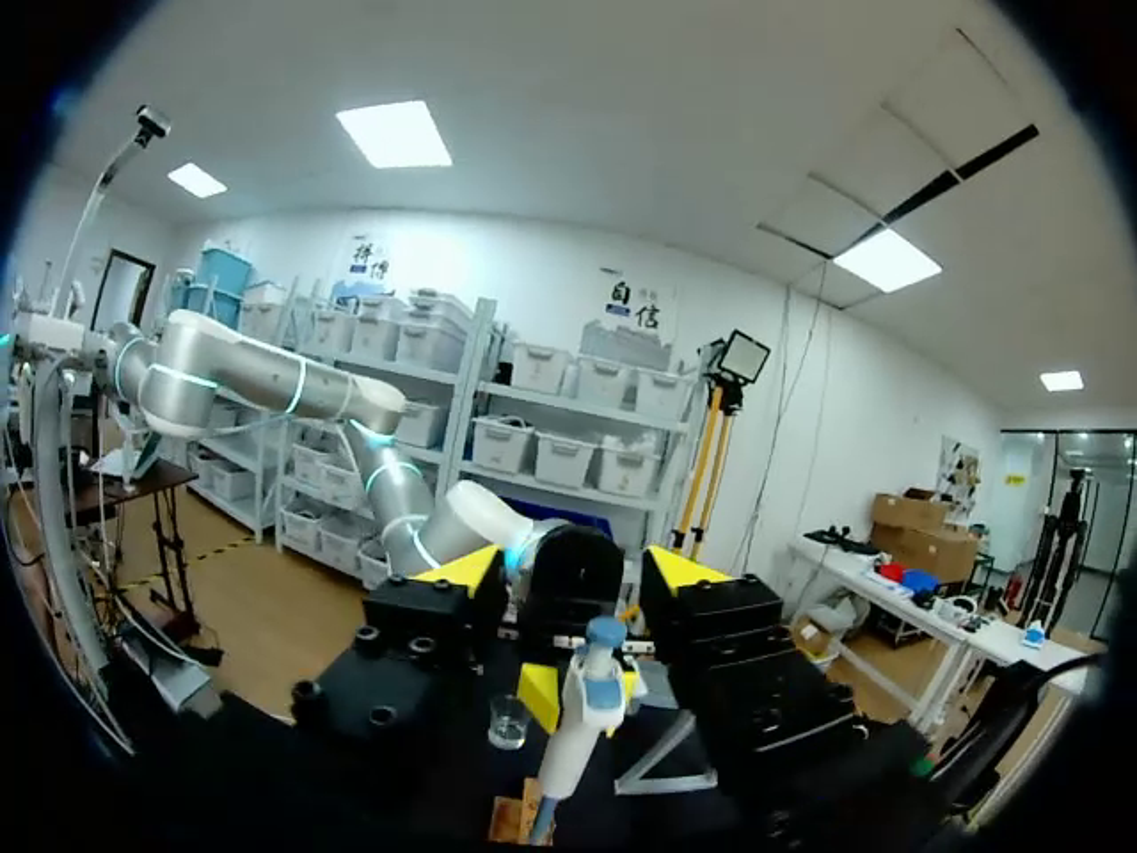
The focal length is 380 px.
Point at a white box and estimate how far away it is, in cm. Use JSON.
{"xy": [562, 457], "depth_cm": 178.1}
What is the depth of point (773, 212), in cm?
167.6
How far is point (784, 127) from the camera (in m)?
1.025
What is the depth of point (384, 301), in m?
1.861
